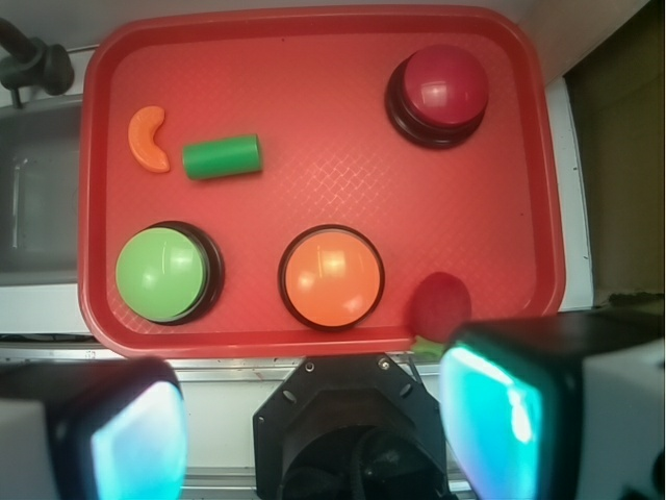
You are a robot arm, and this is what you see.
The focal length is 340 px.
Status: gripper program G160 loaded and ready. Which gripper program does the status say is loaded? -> Program G160
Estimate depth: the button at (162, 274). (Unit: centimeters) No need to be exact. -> Approx. 26 centimeters
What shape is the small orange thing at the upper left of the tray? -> It is curved like a crescent or a cashew.
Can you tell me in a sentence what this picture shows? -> A red tray seen from above holds three domed push buttons in green, orange and red, along with a green cylinder, a curved orange piece and a red object with a green end, with a gripper's jaws at the bottom.
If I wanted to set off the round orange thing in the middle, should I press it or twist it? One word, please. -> Press
